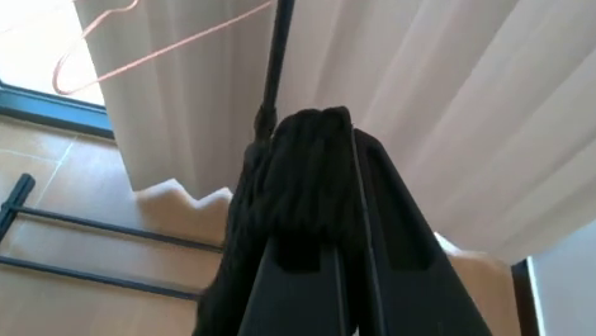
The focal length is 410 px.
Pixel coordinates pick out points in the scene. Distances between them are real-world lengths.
### What distance is there between pixel (143, 183) and pixel (50, 51)?
0.49 m

### Work out how far pixel (472, 128) is from the camera's viewpoint.
0.93 m

### How far is pixel (566, 80) from me, looking through this camera?
0.77 m

### Estimate the distance between the camera and pixel (173, 194).
1.43 m

### Report the point-to-point distance between pixel (76, 66) and pixel (221, 94).
0.61 m

